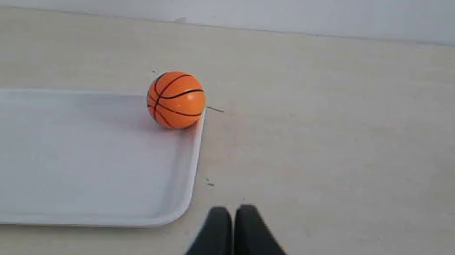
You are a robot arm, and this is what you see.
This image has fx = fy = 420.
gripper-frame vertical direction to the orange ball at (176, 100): Down.
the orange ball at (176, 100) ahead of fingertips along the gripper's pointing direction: 29.5 centimeters.
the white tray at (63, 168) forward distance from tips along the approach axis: 26.1 centimeters.
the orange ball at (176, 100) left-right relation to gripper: Left.
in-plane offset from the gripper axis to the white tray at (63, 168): Left: 15.7 centimeters and down: 10.7 centimeters.
